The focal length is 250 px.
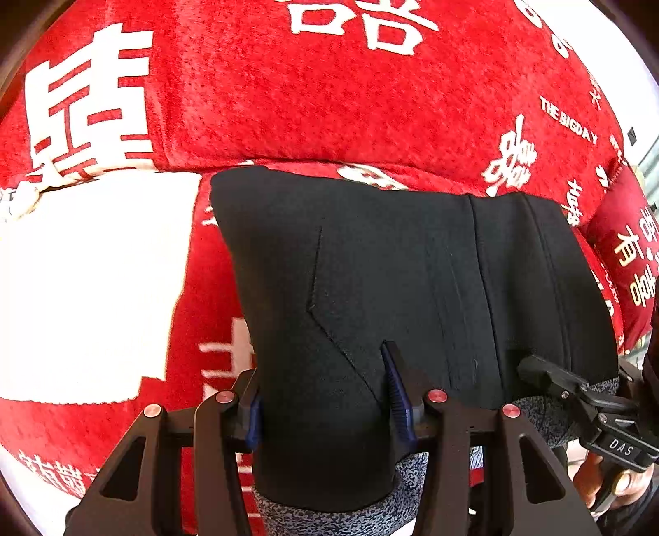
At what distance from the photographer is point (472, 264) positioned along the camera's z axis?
150 mm

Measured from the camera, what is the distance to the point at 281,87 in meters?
0.278

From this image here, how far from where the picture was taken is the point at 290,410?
0.088m

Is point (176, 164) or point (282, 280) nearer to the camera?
point (282, 280)

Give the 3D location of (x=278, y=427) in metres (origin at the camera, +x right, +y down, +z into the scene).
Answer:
(-0.020, 0.055, 0.084)

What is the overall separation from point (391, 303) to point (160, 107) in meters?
0.437

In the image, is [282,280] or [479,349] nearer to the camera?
[282,280]

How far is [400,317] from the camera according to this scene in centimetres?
12.7

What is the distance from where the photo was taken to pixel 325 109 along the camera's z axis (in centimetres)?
31.5

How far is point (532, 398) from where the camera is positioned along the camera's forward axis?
0.129 metres

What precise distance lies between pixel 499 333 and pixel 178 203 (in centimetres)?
40.5

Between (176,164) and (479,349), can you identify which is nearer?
(479,349)

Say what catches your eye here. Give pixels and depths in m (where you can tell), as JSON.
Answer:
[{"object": "red cushion", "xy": [630, 247]}, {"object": "black pants", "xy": [391, 268], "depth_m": 0.133}, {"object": "red plush sofa cover", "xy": [329, 103], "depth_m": 0.307}]

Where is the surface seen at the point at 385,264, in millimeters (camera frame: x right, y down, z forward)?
(29, -9, 132)

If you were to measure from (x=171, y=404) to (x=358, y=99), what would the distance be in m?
0.449

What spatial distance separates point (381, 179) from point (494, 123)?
272 millimetres

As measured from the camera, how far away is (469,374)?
13.1cm

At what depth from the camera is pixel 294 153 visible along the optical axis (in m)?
0.388
